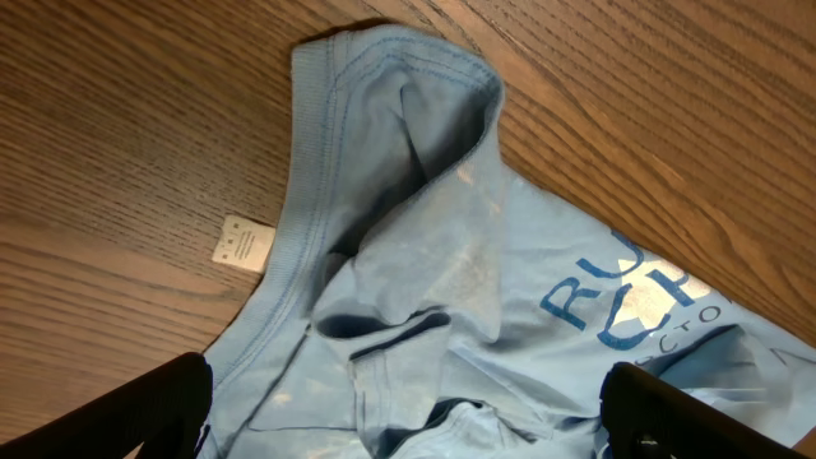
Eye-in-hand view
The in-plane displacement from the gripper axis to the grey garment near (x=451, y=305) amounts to 2 centimeters right and 5 centimeters down.
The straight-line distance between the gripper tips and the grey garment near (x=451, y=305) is 11 centimeters.
